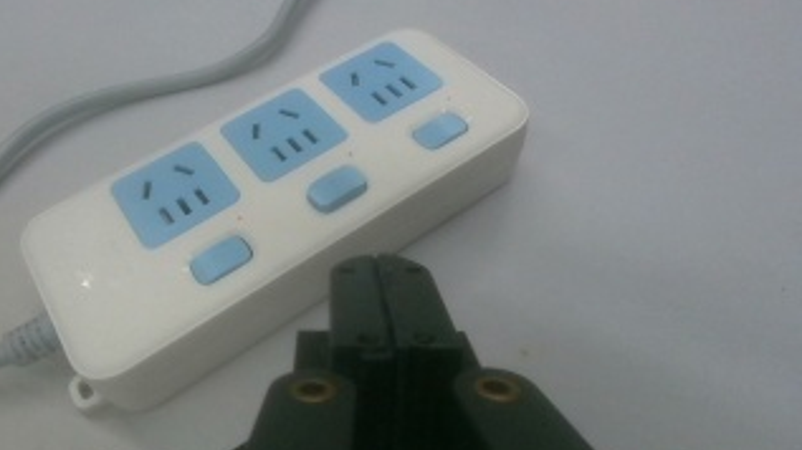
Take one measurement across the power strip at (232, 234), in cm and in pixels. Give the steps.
Real size ≈ 16.5 cm
Edges: (57, 330), (503, 87)
Size in pixels = sqrt((503 - 57)^2 + (330 - 87)^2) = 508 px
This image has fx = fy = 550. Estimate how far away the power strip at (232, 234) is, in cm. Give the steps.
Distance = focal length * real size / size in pixels = 550 * 16.5 / 508 = 17.9 cm
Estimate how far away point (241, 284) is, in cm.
16.0
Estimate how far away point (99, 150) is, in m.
0.239
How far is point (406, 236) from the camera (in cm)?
18.9
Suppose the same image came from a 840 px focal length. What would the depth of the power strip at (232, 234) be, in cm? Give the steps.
Distance = focal length * real size / size in pixels = 840 * 16.5 / 508 = 27.3 cm
